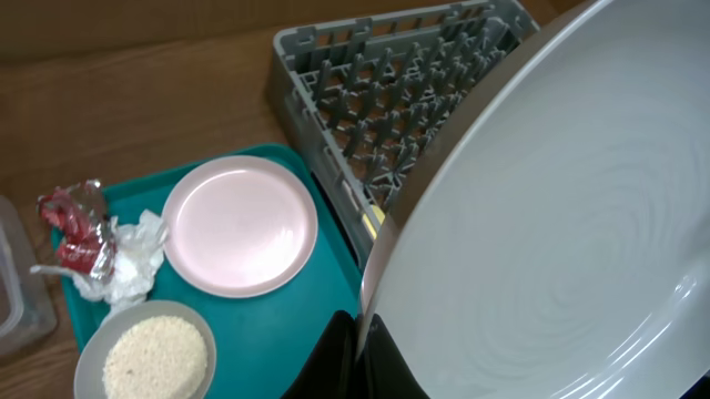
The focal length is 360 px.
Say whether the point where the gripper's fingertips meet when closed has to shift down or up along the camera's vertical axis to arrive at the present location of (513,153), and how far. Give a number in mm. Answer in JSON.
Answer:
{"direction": "up", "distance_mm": 46}

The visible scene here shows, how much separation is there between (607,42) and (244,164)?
0.45 metres

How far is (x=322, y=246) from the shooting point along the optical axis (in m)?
0.48

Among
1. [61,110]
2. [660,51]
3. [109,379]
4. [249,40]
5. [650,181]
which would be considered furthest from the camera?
[249,40]

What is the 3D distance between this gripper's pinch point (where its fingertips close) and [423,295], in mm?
23

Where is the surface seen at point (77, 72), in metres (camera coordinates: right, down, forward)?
(-0.386, -0.177, 0.493)

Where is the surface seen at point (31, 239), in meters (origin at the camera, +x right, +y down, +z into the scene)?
(-0.362, 0.044, 0.398)

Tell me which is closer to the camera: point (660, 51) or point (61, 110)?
point (660, 51)

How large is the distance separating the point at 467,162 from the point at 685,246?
126 millimetres

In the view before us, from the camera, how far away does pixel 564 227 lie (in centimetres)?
12.0

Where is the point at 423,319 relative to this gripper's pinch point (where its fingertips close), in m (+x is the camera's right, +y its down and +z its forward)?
(0.021, 0.002, 0.013)

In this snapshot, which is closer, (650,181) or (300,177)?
(650,181)

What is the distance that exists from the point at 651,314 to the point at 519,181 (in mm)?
121

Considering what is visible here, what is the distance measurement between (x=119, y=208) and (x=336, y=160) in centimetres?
26.9

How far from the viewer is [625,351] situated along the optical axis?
164 millimetres

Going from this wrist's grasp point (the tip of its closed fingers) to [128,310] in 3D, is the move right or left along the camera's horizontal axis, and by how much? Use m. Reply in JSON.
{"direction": "left", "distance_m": 0.229}

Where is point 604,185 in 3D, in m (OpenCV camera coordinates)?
(0.080, -0.005, 0.116)

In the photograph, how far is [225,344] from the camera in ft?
1.33

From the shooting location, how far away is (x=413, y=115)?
0.59m

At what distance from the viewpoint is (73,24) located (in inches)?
18.44

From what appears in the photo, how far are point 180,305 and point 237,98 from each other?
12.41 inches

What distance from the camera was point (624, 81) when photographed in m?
0.10

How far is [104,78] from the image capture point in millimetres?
501

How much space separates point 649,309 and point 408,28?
571mm

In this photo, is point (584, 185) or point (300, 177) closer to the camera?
point (584, 185)

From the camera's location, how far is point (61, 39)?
478mm

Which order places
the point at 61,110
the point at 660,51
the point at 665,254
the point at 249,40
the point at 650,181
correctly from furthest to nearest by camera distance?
the point at 249,40 → the point at 61,110 → the point at 665,254 → the point at 650,181 → the point at 660,51
